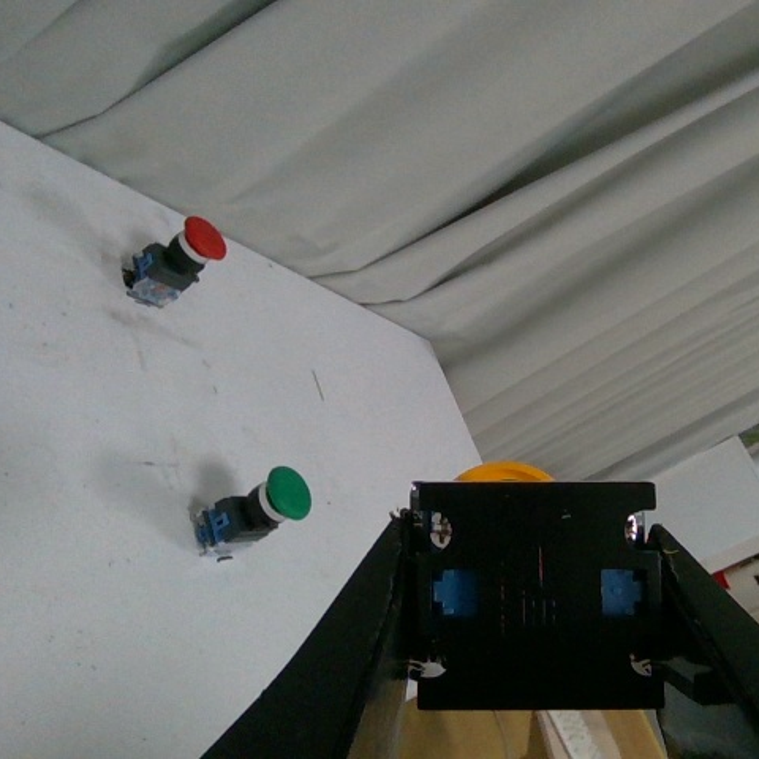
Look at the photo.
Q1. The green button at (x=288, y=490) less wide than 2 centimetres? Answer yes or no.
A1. No.

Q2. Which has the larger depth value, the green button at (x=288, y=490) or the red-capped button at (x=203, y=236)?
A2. red-capped button

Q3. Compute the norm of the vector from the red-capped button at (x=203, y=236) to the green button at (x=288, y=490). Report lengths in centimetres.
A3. 20.9

